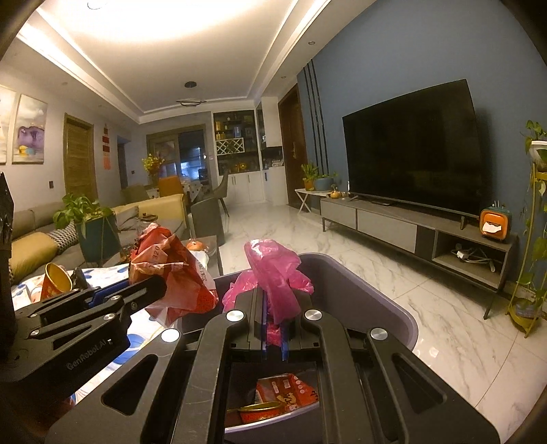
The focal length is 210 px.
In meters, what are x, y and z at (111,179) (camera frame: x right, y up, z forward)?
(-3.210, 0.900, 3.261)

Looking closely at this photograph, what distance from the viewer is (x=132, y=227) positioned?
179.1cm

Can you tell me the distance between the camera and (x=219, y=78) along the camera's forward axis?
124.54 inches

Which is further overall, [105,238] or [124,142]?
[124,142]

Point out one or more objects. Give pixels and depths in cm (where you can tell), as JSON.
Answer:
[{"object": "low cabinet", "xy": [410, 232], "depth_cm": 113.8}, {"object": "grey bin", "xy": [360, 300], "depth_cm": 22.7}, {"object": "tin", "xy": [259, 411]}, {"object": "crumpled pink plastic bag", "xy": [273, 273], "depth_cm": 8.8}]

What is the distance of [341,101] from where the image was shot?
2.097 metres

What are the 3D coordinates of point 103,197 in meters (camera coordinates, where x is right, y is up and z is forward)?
(-3.053, 0.474, 2.904)

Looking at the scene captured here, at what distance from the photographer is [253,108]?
4.611 m

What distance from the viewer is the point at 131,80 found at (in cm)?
226.6

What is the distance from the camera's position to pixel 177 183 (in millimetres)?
2939

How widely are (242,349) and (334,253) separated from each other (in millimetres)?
1811

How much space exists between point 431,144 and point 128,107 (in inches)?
192.67

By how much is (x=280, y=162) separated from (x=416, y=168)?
3.569 metres

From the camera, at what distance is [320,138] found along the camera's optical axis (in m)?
2.824

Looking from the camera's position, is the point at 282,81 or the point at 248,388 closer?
the point at 248,388

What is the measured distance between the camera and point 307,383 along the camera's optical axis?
12.17 inches

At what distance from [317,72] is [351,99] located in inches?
38.03

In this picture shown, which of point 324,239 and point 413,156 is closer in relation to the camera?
point 413,156
